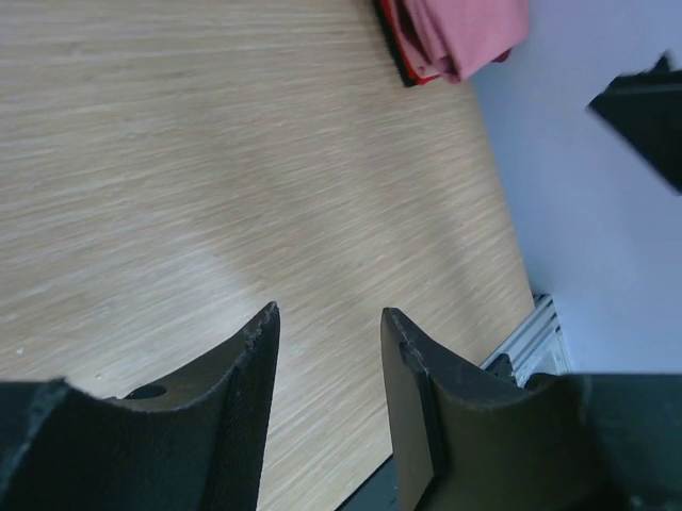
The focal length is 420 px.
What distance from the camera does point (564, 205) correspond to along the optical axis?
76.7 cm

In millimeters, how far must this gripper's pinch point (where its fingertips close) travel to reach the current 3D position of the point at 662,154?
242

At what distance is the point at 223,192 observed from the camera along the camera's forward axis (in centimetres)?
43.1

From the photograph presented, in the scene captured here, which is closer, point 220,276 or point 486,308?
point 220,276

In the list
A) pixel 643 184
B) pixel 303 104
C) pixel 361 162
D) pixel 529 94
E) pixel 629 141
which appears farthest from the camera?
pixel 529 94

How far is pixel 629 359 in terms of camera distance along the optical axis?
0.794 metres

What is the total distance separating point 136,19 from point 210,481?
453mm

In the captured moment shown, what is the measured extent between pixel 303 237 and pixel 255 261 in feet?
0.224

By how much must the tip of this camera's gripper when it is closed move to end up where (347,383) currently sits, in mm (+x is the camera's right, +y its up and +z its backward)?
(10, -135, -360)

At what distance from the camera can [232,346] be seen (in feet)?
0.336

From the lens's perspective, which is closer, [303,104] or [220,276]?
[220,276]

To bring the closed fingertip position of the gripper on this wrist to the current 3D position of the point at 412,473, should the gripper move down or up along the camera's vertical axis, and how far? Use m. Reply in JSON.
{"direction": "down", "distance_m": 0.028}

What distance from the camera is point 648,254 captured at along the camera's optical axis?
2.302 ft

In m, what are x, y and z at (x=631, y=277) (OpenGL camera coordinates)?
(0.514, -0.035, -0.736)

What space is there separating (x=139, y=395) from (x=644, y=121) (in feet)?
1.012

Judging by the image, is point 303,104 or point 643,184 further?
point 643,184

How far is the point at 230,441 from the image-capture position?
0.248 feet

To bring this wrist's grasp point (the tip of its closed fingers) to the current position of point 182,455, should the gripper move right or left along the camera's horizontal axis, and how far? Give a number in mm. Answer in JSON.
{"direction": "left", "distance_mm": 17}

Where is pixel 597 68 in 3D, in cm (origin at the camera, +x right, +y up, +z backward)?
(40.1, 29.7, -64.9)

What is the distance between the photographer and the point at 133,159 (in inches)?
14.94

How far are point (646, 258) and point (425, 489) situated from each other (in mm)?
808

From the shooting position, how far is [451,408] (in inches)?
2.39

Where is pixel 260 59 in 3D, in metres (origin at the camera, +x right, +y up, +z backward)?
(-0.093, 0.226, -0.473)

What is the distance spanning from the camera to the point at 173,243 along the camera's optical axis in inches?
15.52

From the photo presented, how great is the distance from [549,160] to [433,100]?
0.256m

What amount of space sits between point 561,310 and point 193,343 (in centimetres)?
74.9

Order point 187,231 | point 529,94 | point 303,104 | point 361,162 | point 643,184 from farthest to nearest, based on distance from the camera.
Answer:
1. point 529,94
2. point 643,184
3. point 361,162
4. point 303,104
5. point 187,231
